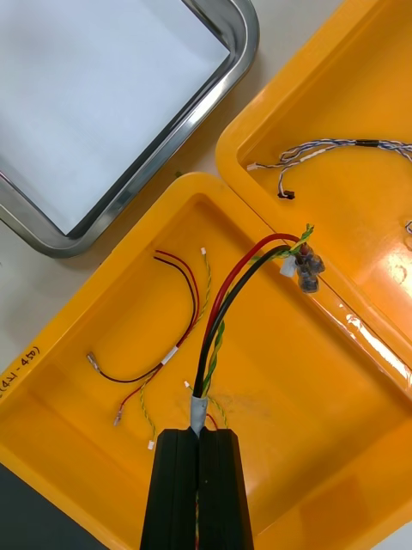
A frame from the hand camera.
- Let me know the depth of the surface at (x=130, y=543).
- approx. 31.4 cm
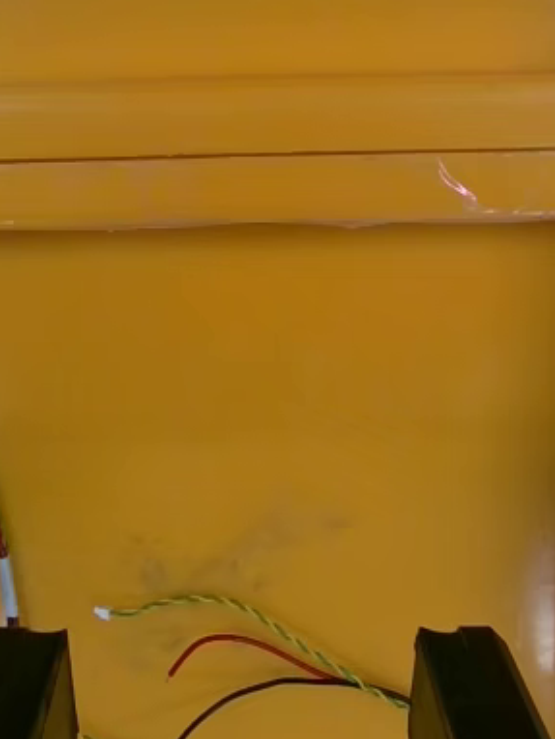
- Let me know the depth of the surface at (x=159, y=407).
- approx. 25.6 cm
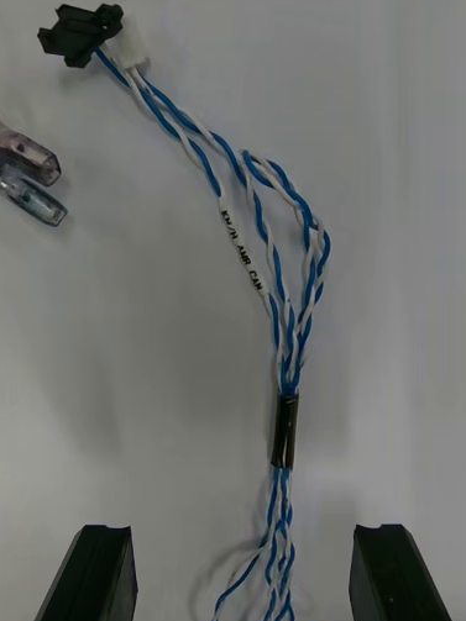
- Let me know the depth of the surface at (x=216, y=375).
- approx. 11.6 cm
